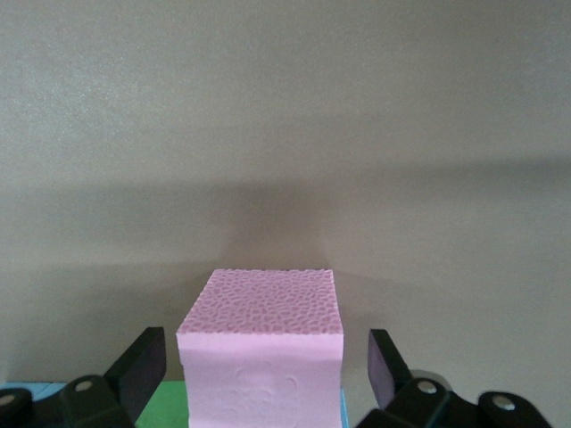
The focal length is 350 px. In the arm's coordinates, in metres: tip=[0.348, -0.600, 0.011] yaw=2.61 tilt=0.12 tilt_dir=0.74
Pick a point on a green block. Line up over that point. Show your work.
Green block: pixel (169, 406)
Where the gripper would land: (266, 348)
Offset right in the picture: about -0.051 m
Offset up in the picture: about -0.035 m
Picture right, in the arm's axes = (cos(yaw), sin(yaw)) = (cos(2.61), sin(2.61)) = (-0.862, 0.507)
Picture up, in the arm's axes = (-sin(yaw), cos(yaw)) = (-0.507, -0.862)
Move = offset right * picture right + offset up * picture up = -0.051 * (-0.862, 0.507) + (-0.035) * (-0.507, -0.862) = (0.062, 0.004) m
Target = tip + move = (0.348, -0.600) + (0.062, 0.004) = (0.410, -0.596) m
Length of the move = sqrt(0.062^2 + 0.004^2) = 0.062 m
Lined up before moving (within 0.02 m)? 0.062 >= 0.02, so no
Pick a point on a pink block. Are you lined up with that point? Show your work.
Pink block: pixel (260, 358)
Where the gripper would land: (266, 348)
Offset right in the picture: about 0.002 m
Offset up in the picture: about 0.022 m (measured parallel to the ground, though from here the point appears below the landing spot)
Picture right, in the arm's axes = (cos(yaw), sin(yaw)) = (cos(2.61), sin(2.61)) = (-0.862, 0.507)
Picture up, in the arm's axes = (-sin(yaw), cos(yaw)) = (-0.507, -0.862)
Move = offset right * picture right + offset up * picture up = 0.002 * (-0.862, 0.507) + 0.022 * (-0.507, -0.862) = (-0.013, -0.018) m
Target = tip + move = (0.348, -0.600) + (-0.013, -0.018) = (0.335, -0.618) m
Length of the move = sqrt((-0.013)^2 + (-0.018)^2) = 0.022 m
Lined up (within 0.02 m)? 0.022 >= 0.02, so no
